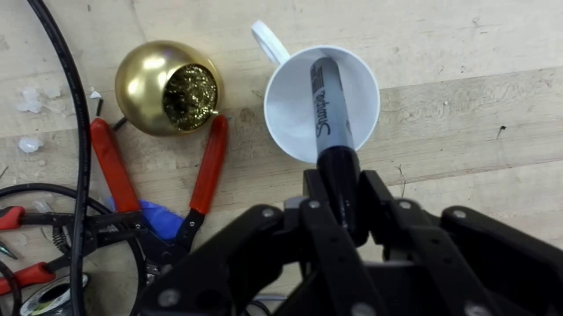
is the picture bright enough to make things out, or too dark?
bright enough

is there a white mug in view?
yes, there's a white mug with a handle.

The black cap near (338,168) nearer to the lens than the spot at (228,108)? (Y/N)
Y

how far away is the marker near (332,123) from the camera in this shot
about 18.1 cm

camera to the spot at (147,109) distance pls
about 20.3 cm

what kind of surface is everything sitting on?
it's a light wooden tabletop with some bits of debris on it.

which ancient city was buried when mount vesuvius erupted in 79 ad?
pompeii

